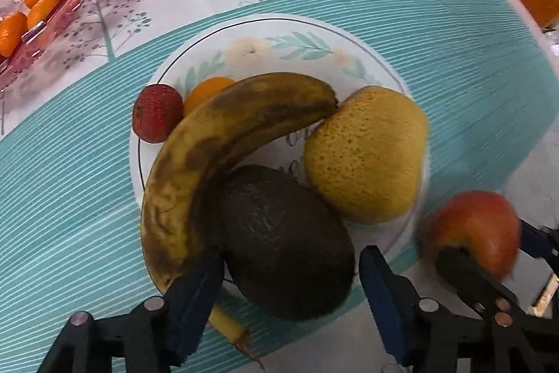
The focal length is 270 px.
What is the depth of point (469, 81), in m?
0.21
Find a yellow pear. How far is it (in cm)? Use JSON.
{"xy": [366, 152], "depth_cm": 10.5}
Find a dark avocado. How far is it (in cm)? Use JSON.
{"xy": [282, 241], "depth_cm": 10.6}
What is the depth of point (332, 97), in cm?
11.4
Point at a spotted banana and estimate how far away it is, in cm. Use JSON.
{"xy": [220, 148], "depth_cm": 11.7}
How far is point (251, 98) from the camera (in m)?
0.11
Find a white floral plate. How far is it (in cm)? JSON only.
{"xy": [291, 37], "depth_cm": 18.4}
